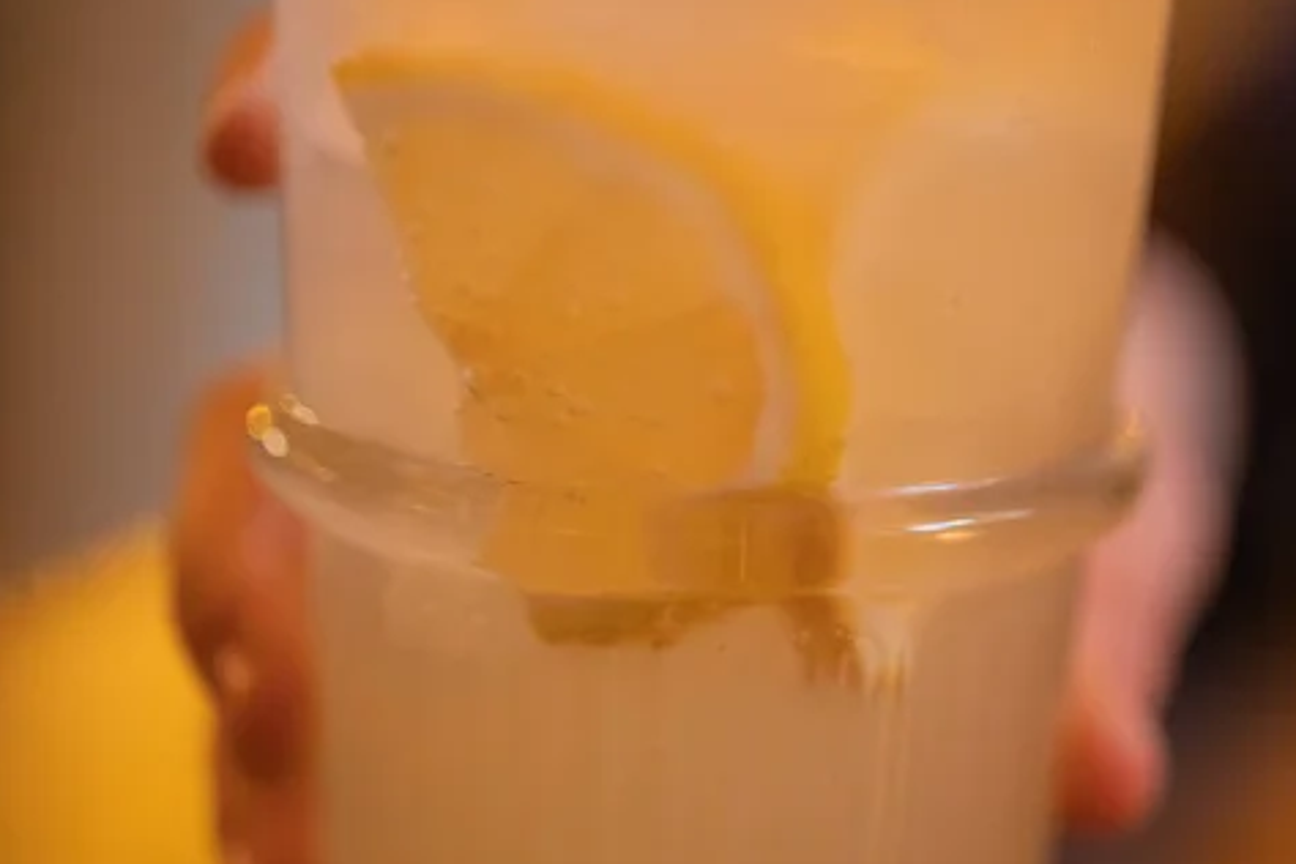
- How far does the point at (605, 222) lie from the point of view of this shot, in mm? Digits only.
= 265
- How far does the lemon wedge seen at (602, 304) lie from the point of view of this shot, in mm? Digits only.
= 266
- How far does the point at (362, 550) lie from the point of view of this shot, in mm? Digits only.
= 286
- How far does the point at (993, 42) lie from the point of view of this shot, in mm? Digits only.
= 268
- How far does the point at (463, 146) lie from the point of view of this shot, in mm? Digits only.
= 266
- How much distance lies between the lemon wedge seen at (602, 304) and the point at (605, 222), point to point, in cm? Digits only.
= 0.7
